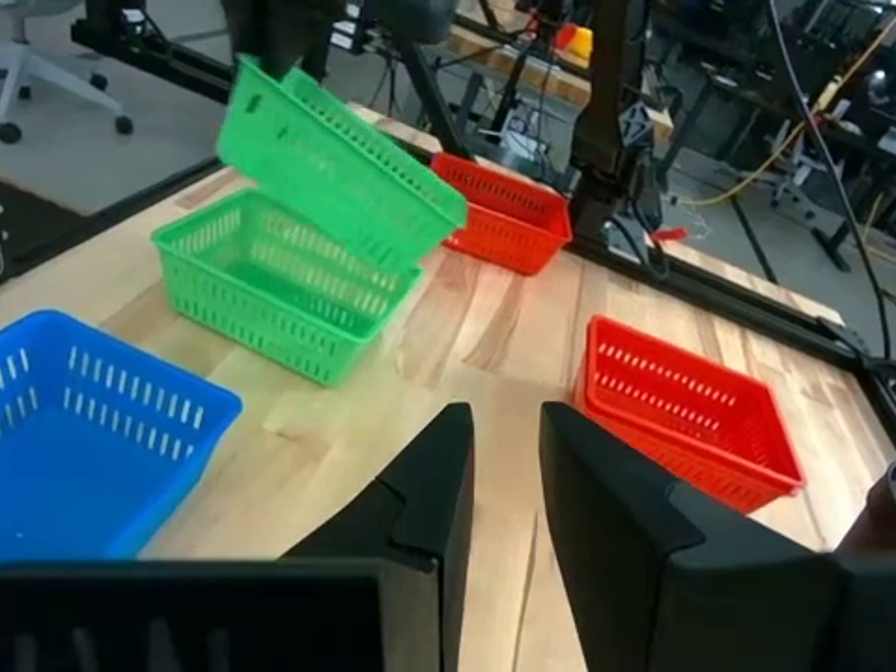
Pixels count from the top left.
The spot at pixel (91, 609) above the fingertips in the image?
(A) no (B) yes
(A) no
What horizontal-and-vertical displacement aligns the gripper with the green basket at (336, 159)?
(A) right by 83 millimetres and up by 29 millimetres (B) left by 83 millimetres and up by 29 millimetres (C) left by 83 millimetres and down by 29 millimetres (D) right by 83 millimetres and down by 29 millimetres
(B) left by 83 millimetres and up by 29 millimetres
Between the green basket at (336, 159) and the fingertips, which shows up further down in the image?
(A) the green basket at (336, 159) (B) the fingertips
(B) the fingertips
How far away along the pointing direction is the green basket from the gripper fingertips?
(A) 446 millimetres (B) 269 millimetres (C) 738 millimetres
(B) 269 millimetres
